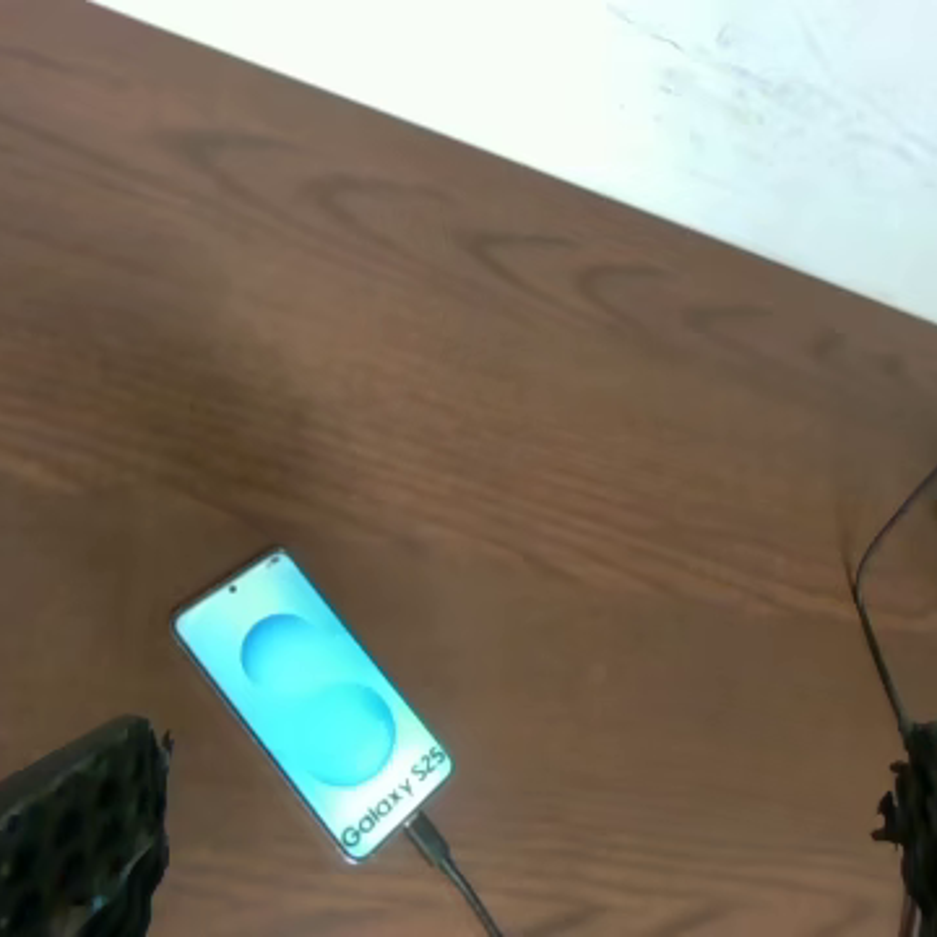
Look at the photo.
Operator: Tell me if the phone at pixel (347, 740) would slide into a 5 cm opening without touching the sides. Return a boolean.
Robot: false
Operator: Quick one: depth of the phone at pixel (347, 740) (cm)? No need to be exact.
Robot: approximately 41 cm
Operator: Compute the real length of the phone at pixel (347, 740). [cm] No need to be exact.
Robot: approximately 14 cm
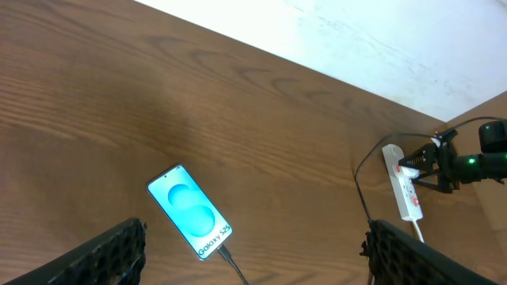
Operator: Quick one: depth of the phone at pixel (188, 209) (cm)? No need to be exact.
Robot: approximately 41 cm
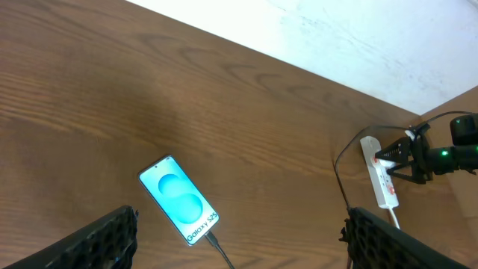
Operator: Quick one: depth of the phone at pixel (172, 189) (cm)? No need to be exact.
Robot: approximately 41 cm
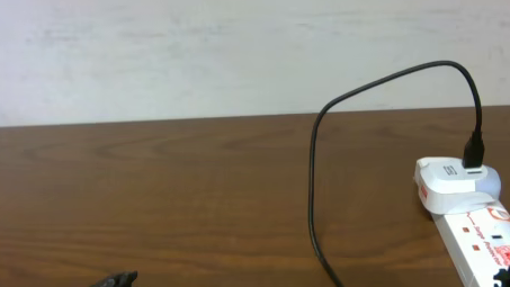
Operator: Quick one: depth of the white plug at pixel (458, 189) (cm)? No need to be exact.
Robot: approximately 32 cm
